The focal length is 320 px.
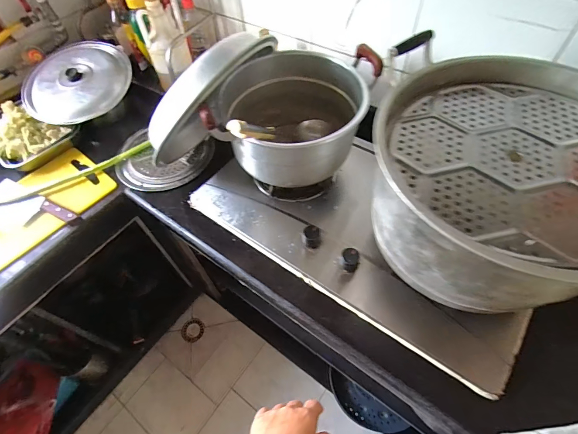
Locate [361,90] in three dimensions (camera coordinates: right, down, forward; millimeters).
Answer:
(140, -244, 632)

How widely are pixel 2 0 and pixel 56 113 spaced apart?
29.3 cm

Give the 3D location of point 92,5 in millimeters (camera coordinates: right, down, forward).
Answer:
(-586, -629, 951)

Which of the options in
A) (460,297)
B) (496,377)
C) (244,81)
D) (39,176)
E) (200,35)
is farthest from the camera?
(200,35)

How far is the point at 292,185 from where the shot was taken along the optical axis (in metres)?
0.659

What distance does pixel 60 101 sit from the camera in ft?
2.753

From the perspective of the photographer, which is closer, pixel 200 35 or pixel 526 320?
pixel 526 320

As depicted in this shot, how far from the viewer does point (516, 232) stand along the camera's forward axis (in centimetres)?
38.7

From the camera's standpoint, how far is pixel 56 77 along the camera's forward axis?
849mm

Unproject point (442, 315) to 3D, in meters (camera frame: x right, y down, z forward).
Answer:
(0.274, 0.175, 0.588)

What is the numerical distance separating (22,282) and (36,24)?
0.693 meters

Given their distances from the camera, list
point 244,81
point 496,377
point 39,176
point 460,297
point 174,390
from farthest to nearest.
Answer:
point 174,390 > point 39,176 > point 244,81 > point 496,377 > point 460,297

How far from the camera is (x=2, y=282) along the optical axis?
70.1 centimetres

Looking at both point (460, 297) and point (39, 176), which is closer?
point (460, 297)

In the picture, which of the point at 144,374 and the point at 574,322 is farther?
the point at 144,374

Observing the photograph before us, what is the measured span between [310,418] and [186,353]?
1.069 meters

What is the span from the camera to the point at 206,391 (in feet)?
4.047

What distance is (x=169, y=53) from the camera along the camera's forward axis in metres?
0.830

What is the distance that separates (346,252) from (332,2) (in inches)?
21.47

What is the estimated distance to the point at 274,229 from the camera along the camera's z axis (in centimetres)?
71.5

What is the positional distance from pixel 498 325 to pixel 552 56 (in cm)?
45.7

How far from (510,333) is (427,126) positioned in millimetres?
383

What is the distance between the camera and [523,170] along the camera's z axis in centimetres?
43.5
